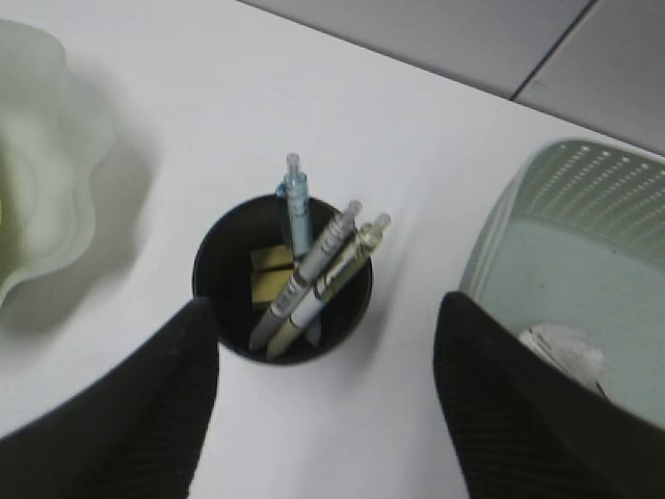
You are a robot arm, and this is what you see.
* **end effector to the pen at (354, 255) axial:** 6.0 cm
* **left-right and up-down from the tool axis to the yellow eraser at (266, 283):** 2.8 cm left, 5.0 cm down
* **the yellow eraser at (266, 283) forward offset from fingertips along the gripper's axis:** 11.2 cm
